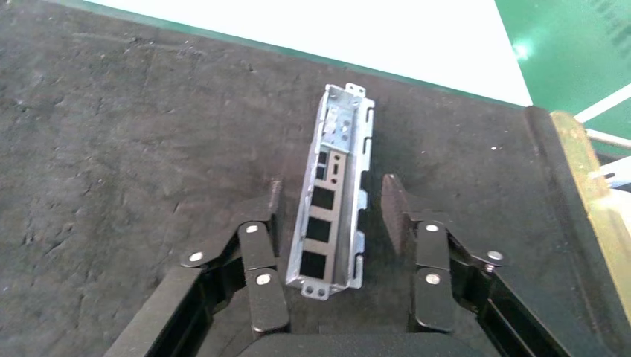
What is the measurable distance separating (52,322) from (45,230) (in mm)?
38

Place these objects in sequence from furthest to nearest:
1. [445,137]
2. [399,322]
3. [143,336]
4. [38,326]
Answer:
[445,137] → [399,322] → [38,326] → [143,336]

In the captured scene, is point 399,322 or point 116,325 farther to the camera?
point 399,322

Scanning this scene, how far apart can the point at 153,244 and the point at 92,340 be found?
0.142ft

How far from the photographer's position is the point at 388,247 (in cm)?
19.0

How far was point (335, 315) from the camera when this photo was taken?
0.17m

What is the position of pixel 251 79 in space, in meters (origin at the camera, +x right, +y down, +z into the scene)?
(-0.039, -0.062, 0.196)

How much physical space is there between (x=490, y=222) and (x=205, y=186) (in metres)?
0.19

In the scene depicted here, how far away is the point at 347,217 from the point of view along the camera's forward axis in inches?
6.58

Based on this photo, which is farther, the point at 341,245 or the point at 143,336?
the point at 341,245

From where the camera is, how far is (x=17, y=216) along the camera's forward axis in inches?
5.38

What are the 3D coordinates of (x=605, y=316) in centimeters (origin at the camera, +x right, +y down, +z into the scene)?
(20.1, 9.4, 22.4)

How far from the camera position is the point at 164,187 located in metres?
0.16

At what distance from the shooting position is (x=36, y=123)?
0.495 feet

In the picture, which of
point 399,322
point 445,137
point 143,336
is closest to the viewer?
point 143,336

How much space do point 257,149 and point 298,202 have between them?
0.124 ft

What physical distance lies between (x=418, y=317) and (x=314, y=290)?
0.270 ft

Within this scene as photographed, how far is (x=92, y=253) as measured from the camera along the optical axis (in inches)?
5.52

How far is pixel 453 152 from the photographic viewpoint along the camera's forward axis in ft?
0.76

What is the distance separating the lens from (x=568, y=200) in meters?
0.25

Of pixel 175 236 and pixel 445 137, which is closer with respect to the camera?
pixel 175 236

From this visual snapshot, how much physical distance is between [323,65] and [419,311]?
0.18m

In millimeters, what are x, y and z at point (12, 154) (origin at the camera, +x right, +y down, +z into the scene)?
(-136, -13, 144)
